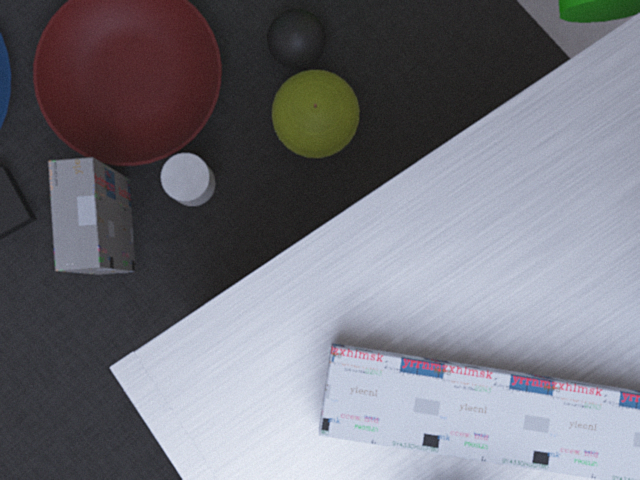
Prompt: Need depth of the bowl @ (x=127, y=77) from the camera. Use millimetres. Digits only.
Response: 1014

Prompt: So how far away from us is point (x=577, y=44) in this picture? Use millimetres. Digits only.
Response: 1638

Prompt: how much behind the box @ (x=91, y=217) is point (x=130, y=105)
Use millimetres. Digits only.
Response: 166

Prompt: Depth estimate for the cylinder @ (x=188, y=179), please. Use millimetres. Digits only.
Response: 957

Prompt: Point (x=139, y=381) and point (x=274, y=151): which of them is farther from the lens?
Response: point (x=274, y=151)

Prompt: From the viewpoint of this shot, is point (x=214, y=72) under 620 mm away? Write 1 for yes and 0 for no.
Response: 0

